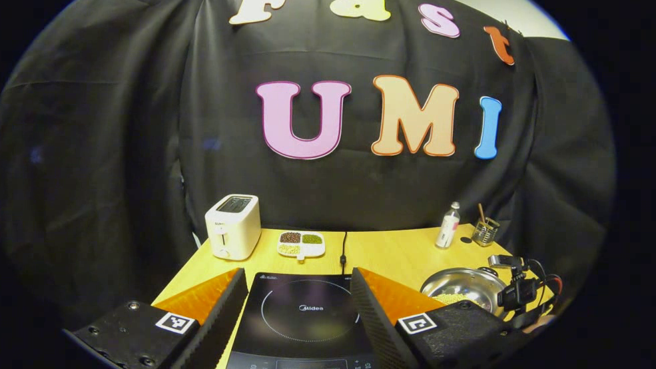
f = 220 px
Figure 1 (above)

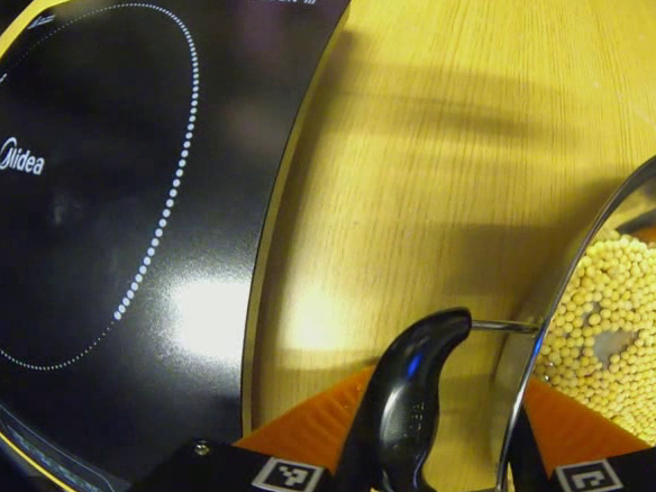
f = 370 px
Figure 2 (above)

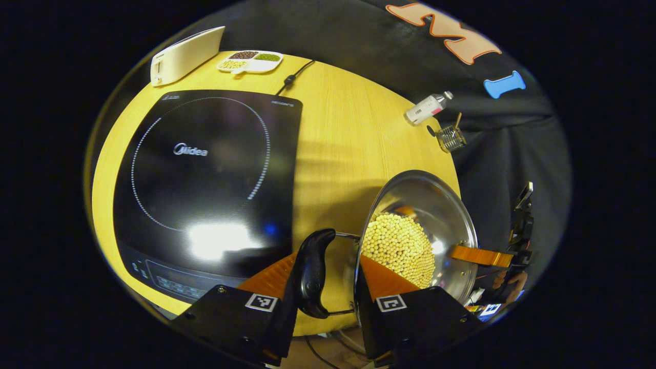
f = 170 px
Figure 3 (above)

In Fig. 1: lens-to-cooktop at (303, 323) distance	31.8 cm
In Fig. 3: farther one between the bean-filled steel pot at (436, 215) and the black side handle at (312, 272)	The bean-filled steel pot
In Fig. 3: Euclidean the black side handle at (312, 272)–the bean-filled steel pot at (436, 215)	21.8 cm
